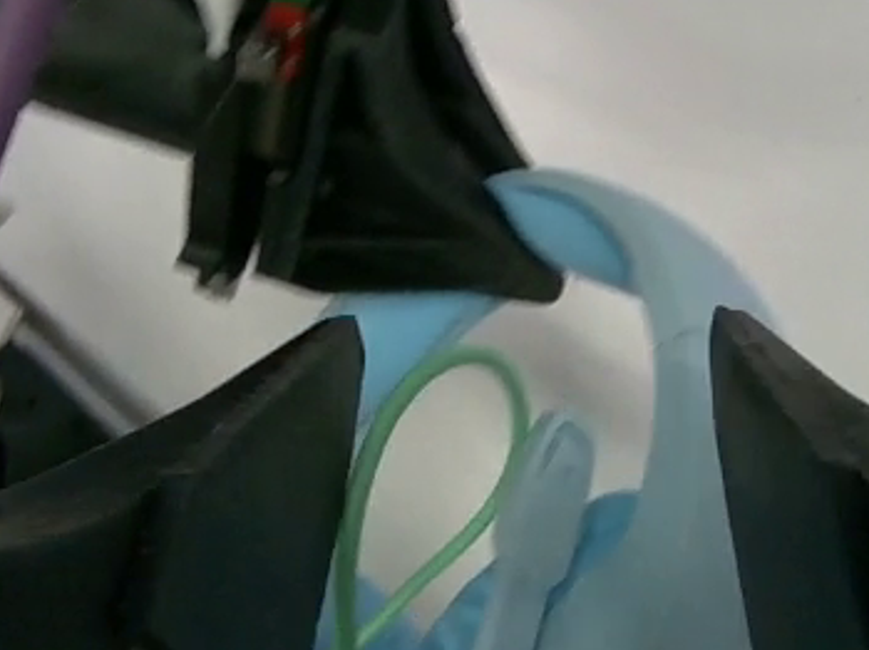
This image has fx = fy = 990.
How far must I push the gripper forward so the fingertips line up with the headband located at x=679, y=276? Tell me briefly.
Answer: 3.5cm along the approach axis.
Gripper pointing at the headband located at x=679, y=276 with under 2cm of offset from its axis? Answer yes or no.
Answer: no
